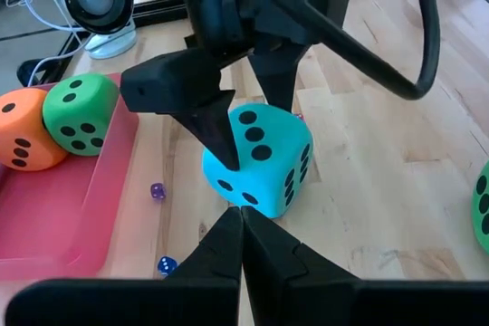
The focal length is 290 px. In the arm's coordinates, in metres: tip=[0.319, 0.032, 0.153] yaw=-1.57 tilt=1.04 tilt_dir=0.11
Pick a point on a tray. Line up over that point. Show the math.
Tray: at (17, 225)
Going straight down, the gripper lands at: (265, 317)
Error right in the image: about -0.278 m
Error up in the image: about 0.107 m
Image right, in the arm's axes = (cos(yaw), sin(yaw)) = (cos(-1.57), sin(-1.57)) = (0.001, -1.000)
Image up, in the arm's axes = (-sin(yaw), cos(yaw)) = (1.000, 0.001)
Move = error right * image right + error up * image up = -0.278 * (0.001, -1.000) + 0.107 * (1.000, 0.001) = (0.107, 0.278) m
Goal = tip + move = (0.319, 0.032) + (0.107, 0.278) = (0.426, 0.310) m
Length of the move = sqrt(0.107^2 + 0.278^2) = 0.298 m
Lined up to begin with (within 0.02 m)? 0.298 >= 0.02, so no
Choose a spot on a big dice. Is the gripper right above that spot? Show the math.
Big dice: at (273, 139)
Going straight down, the gripper lands at: (265, 317)
Error right in the image: about 0.023 m
Error up in the image: about 0.122 m
Image right, in the arm's axes = (cos(yaw), sin(yaw)) = (cos(-1.57), sin(-1.57)) = (0.001, -1.000)
Image up, in the arm's axes = (-sin(yaw), cos(yaw)) = (1.000, 0.001)
Move = error right * image right + error up * image up = 0.023 * (0.001, -1.000) + 0.122 * (1.000, 0.001) = (0.122, -0.023) m
Goal = tip + move = (0.319, 0.032) + (0.122, -0.023) = (0.441, 0.009) m
Length of the move = sqrt(0.122^2 + (-0.023)^2) = 0.124 m
Lined up (within 0.02 m)? 0.124 >= 0.02, so no
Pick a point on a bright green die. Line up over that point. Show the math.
Bright green die: at (81, 98)
Going straight down, the gripper lands at: (265, 317)
Error right in the image: about -0.184 m
Error up in the image: about 0.219 m
Image right, in the arm's axes = (cos(yaw), sin(yaw)) = (cos(-1.57), sin(-1.57)) = (0.001, -1.000)
Image up, in the arm's axes = (-sin(yaw), cos(yaw)) = (1.000, 0.001)
Move = error right * image right + error up * image up = -0.184 * (0.001, -1.000) + 0.219 * (1.000, 0.001) = (0.219, 0.184) m
Goal = tip + move = (0.319, 0.032) + (0.219, 0.184) = (0.538, 0.216) m
Length of the move = sqrt(0.219^2 + 0.184^2) = 0.286 m
Lined up to begin with (within 0.02 m)? 0.286 >= 0.02, so no
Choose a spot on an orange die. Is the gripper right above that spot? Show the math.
Orange die: at (15, 139)
Going straight down, the gripper lands at: (265, 317)
Error right in the image: about -0.270 m
Error up in the image: about 0.186 m
Image right, in the arm's axes = (cos(yaw), sin(yaw)) = (cos(-1.57), sin(-1.57)) = (0.001, -1.000)
Image up, in the arm's axes = (-sin(yaw), cos(yaw)) = (1.000, 0.001)
Move = error right * image right + error up * image up = -0.270 * (0.001, -1.000) + 0.186 * (1.000, 0.001) = (0.186, 0.270) m
Goal = tip + move = (0.319, 0.032) + (0.186, 0.270) = (0.505, 0.302) m
Length of the move = sqrt(0.186^2 + 0.270^2) = 0.328 m
Lined up (within 0.02 m)? 0.328 >= 0.02, so no
